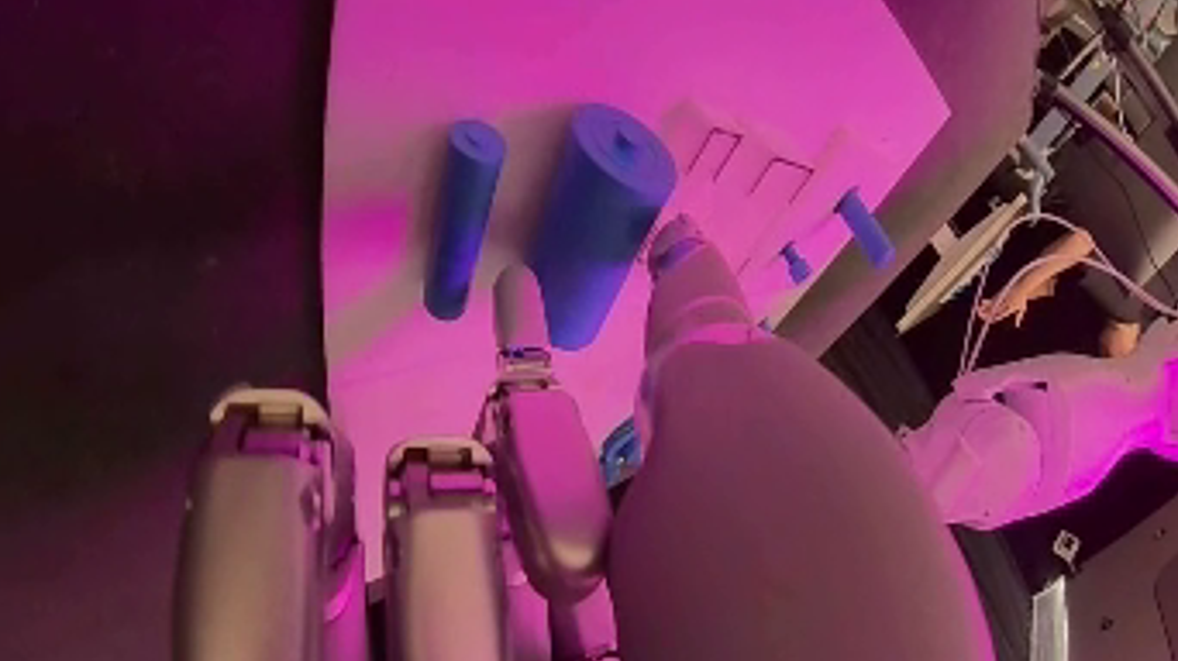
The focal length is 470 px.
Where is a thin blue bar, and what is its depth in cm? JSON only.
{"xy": [466, 215], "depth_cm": 11.0}
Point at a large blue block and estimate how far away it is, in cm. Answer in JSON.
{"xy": [604, 194], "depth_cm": 11.7}
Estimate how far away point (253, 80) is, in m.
0.071
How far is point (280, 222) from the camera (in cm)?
9.9
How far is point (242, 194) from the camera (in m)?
0.087
